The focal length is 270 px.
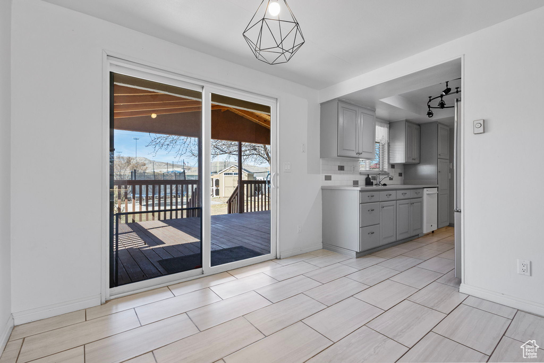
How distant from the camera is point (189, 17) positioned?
223 cm

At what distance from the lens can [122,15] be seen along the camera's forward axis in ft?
7.25

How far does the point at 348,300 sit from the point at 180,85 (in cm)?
265

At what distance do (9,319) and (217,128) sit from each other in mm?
2330

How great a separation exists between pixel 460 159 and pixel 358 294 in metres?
1.62

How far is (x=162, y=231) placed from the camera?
8.90 feet

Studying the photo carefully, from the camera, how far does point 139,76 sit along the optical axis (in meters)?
2.54

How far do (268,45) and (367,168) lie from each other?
320cm

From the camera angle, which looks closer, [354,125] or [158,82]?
[158,82]

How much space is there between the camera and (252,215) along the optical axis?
12.9 feet

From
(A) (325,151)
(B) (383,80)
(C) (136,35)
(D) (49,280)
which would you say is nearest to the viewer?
(D) (49,280)

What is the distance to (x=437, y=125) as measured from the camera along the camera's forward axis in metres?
5.52

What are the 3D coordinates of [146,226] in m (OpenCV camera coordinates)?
(-1.23, 0.44, 2.61)

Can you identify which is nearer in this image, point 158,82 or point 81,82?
point 81,82

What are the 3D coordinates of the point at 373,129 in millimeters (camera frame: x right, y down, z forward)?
(1696, -859, 4438)

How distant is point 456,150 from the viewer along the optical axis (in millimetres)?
2820

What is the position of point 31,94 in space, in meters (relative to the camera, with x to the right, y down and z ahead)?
(-1.79, -0.65, 1.97)

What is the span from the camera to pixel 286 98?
362 centimetres

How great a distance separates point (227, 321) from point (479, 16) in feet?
10.4

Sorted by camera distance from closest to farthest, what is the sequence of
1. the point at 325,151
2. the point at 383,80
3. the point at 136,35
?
the point at 136,35
the point at 383,80
the point at 325,151

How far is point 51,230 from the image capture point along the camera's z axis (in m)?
2.06

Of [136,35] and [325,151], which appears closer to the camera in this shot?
[136,35]

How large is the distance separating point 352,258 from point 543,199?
2042 millimetres
